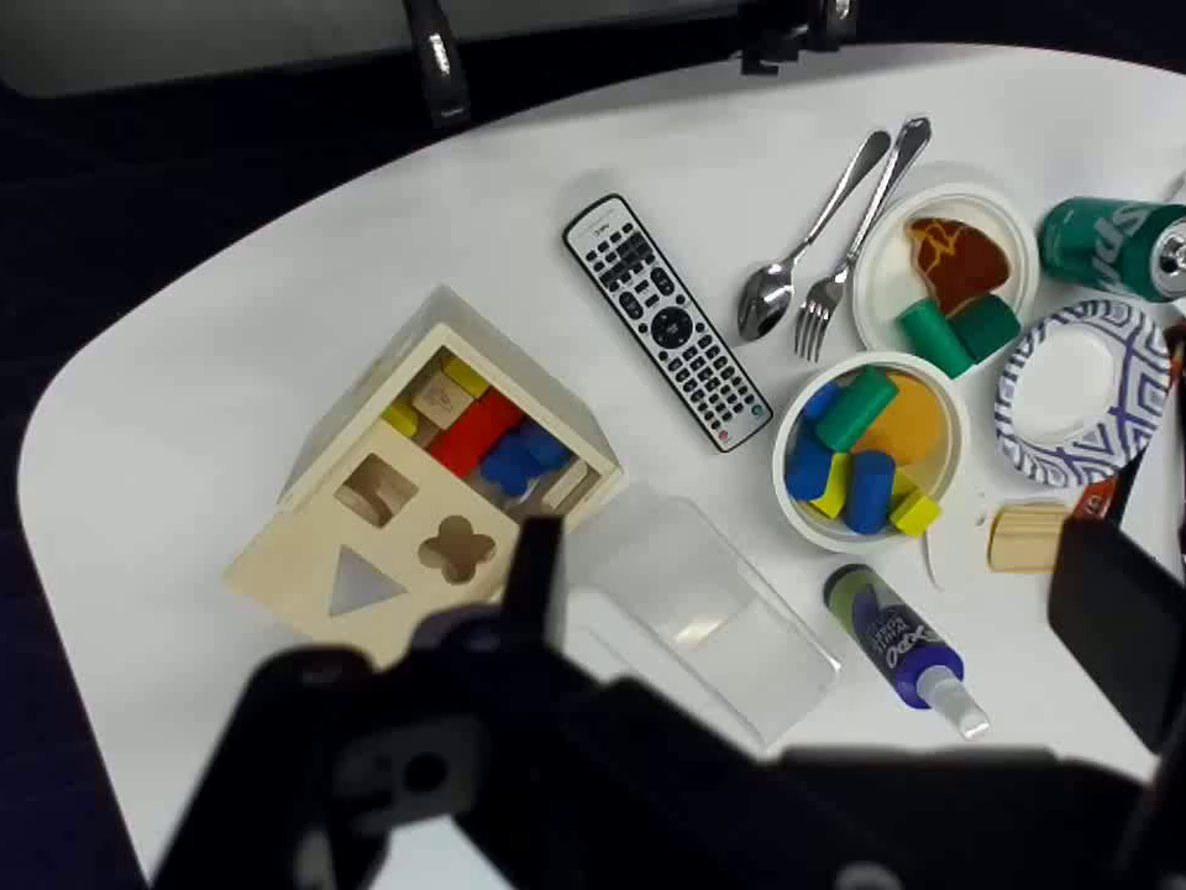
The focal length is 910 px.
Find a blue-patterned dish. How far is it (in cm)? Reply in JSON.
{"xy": [1076, 455], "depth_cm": 74.3}
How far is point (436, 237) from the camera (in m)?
0.618
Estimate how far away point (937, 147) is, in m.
0.664
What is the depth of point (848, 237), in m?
0.669
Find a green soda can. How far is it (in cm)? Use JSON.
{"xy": [1137, 249], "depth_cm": 59.5}
